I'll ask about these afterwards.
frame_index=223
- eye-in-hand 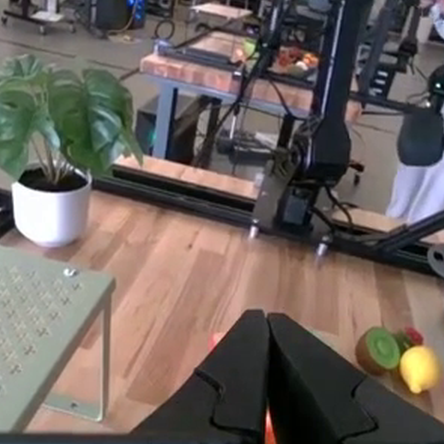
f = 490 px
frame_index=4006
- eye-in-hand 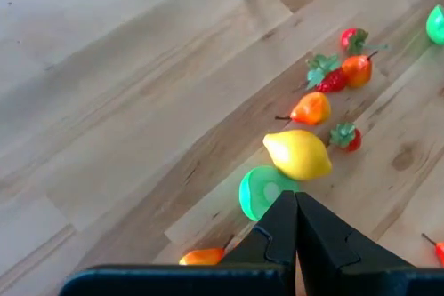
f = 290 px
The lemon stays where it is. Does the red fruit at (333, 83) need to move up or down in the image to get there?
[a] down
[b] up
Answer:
a
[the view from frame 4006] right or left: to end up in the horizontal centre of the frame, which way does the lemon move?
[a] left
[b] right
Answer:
a
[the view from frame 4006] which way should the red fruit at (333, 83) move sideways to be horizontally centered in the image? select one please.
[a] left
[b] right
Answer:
a
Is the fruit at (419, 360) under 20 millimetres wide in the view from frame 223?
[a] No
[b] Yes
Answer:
a
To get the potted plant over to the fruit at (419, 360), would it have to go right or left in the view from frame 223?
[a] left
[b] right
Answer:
b
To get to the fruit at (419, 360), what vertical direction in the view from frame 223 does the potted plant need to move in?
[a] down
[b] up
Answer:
a
